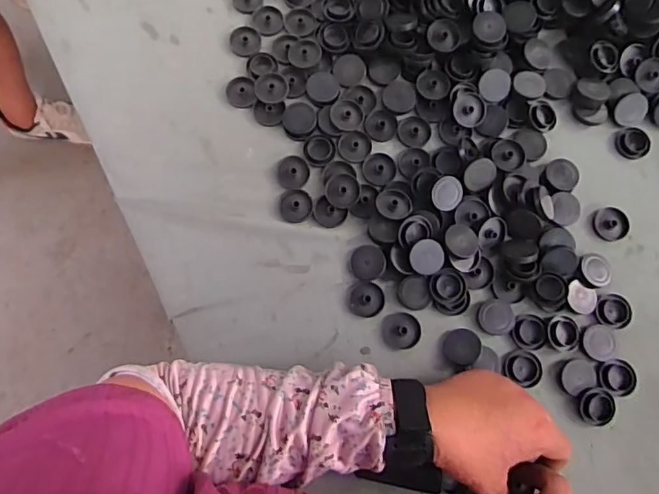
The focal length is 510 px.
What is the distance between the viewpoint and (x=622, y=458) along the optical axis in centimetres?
46.0

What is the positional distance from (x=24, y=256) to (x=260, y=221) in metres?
0.893

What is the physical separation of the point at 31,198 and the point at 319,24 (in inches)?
36.78

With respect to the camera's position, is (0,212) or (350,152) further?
(0,212)

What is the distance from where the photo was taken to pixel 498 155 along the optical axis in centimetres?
49.9

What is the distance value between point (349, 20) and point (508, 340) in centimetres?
35.3

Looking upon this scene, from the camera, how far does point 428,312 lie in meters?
0.476

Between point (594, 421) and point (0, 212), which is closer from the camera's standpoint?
point (594, 421)

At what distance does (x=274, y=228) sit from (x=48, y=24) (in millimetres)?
323

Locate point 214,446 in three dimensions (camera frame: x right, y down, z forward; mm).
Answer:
(-85, 146, 374)

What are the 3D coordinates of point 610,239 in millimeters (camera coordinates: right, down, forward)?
(272, -8, 497)

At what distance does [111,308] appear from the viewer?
1.128 meters

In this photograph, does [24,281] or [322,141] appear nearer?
[322,141]

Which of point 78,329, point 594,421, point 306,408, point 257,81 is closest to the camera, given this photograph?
point 306,408

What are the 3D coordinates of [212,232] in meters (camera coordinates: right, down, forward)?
(-0.111, -0.014, 0.482)

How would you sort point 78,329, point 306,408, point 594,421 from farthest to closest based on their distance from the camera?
1. point 78,329
2. point 594,421
3. point 306,408

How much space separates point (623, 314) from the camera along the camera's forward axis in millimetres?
481

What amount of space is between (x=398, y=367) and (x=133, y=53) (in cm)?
41.1

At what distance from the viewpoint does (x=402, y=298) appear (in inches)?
18.68

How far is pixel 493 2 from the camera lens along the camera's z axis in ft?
1.691

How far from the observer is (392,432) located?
370mm

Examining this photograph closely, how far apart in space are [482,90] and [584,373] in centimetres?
28.9

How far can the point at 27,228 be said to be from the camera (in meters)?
1.144
